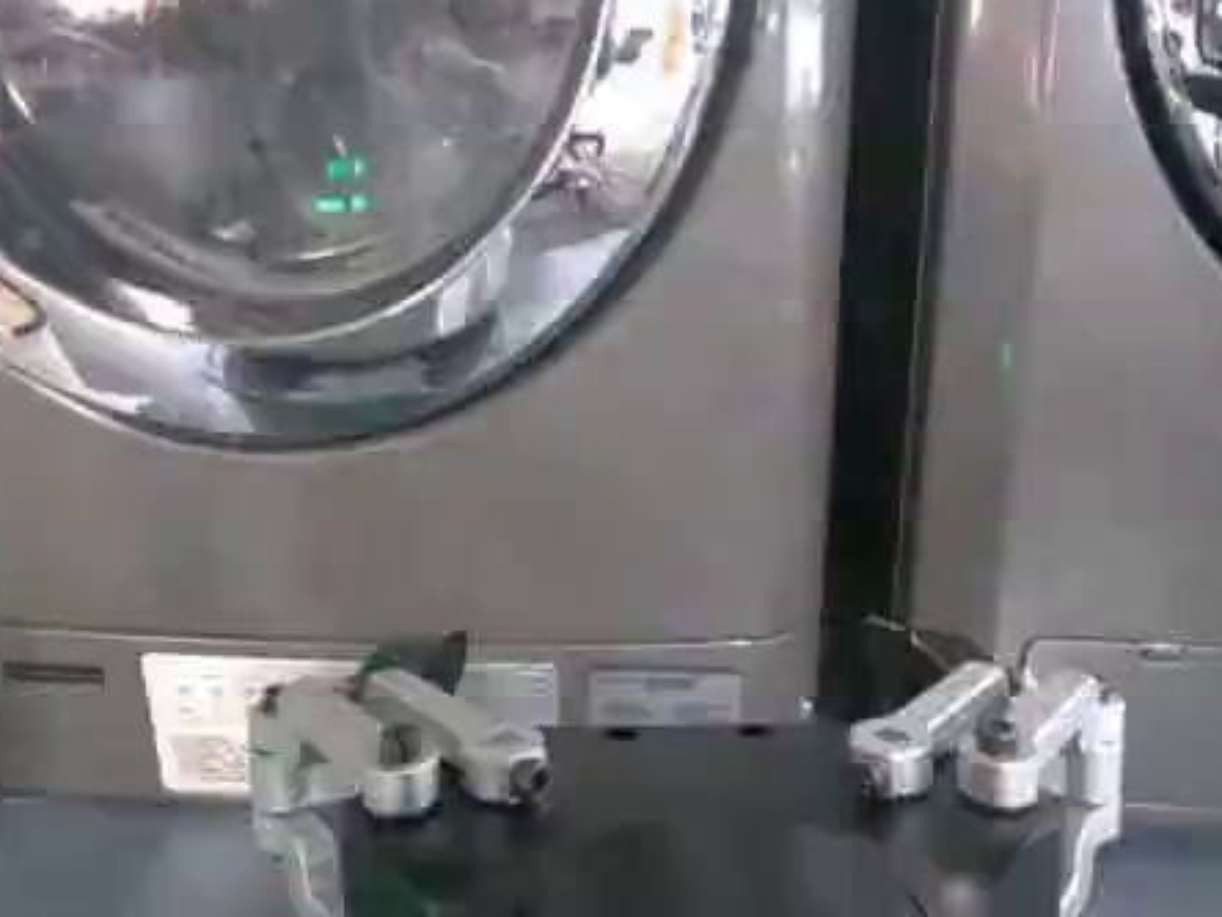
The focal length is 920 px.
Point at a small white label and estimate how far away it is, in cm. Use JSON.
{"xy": [634, 698], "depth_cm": 59.8}
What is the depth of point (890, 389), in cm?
60.3
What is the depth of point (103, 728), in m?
0.638
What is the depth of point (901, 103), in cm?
54.9
